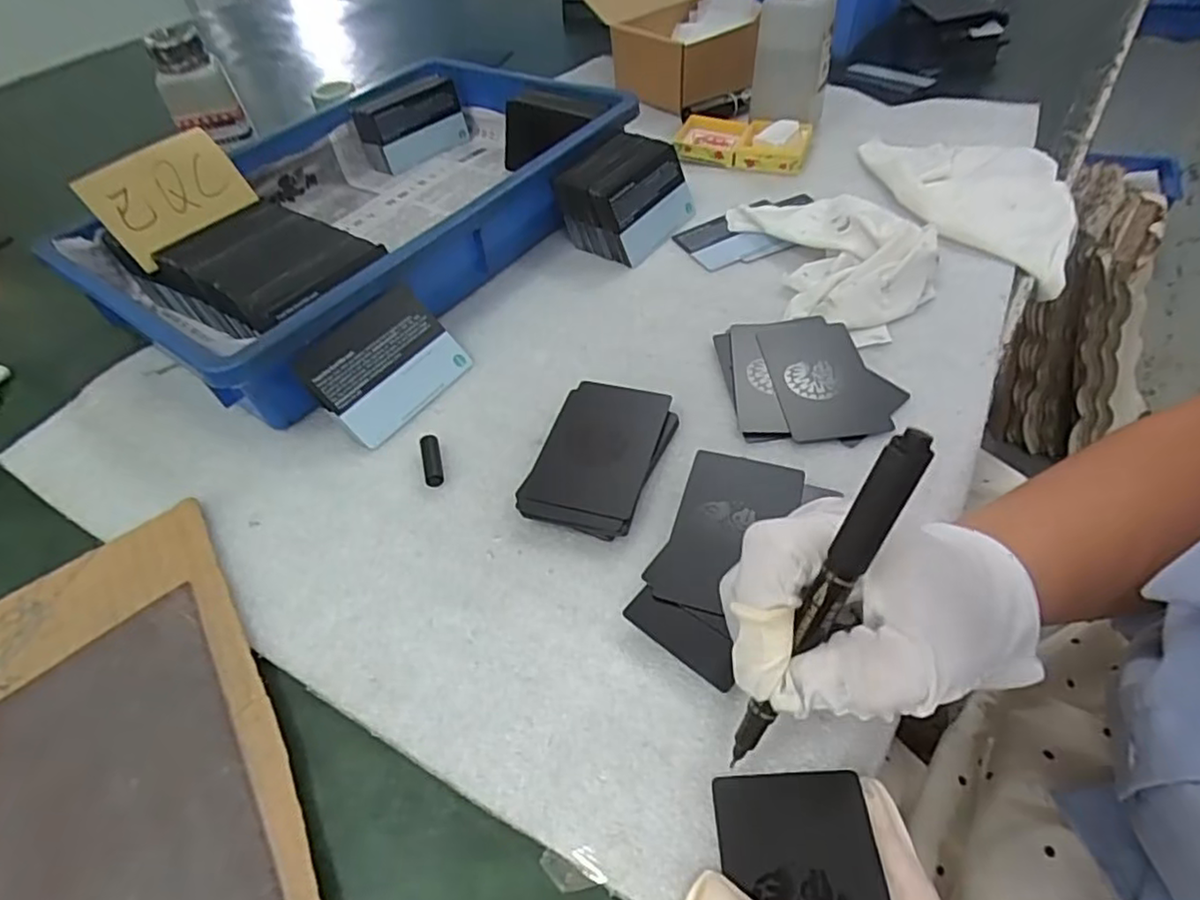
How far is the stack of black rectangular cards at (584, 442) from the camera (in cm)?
34.0
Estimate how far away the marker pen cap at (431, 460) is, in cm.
34.7
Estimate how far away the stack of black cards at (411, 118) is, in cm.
57.7
